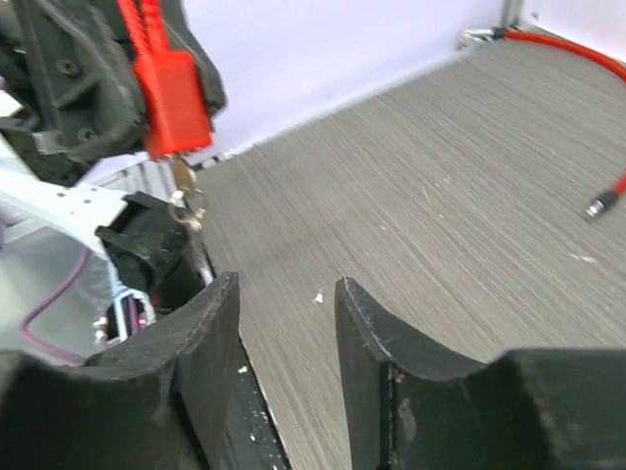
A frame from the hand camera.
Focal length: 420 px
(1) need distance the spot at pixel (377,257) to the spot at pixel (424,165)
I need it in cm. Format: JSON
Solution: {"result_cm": 17.2}
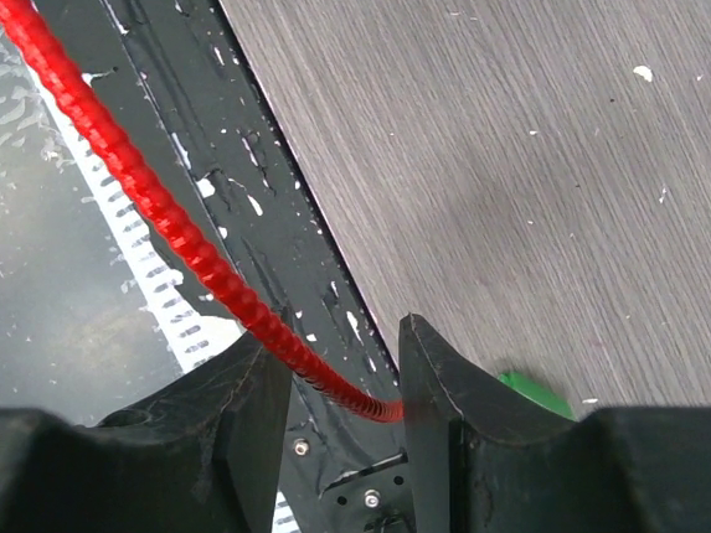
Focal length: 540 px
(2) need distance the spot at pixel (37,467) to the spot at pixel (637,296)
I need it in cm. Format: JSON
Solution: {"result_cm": 32.0}
